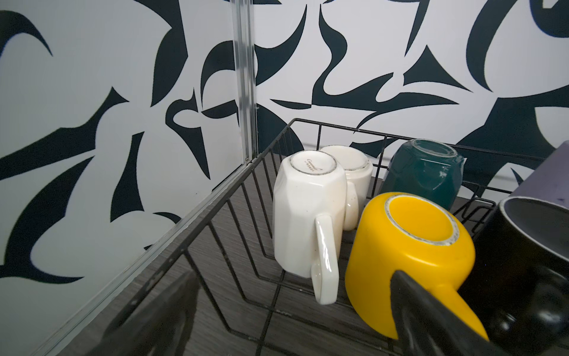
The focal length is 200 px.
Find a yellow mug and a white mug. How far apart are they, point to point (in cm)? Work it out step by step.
Yellow mug: at (412, 238), depth ≈ 13.5 cm
White mug: at (315, 198), depth ≈ 14.5 cm
Offset across the image ≈ 6.9 cm
Depth offset = 14.5 - 13.5 = 1.0 cm
Distance = √(offset across the image² + depth offset²) = √(6.9² + 1.0²) = 7.0 cm
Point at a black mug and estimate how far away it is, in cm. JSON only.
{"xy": [514, 289], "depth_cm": 14.8}
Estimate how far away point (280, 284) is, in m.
0.222
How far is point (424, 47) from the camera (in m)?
0.347
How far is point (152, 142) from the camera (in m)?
0.292
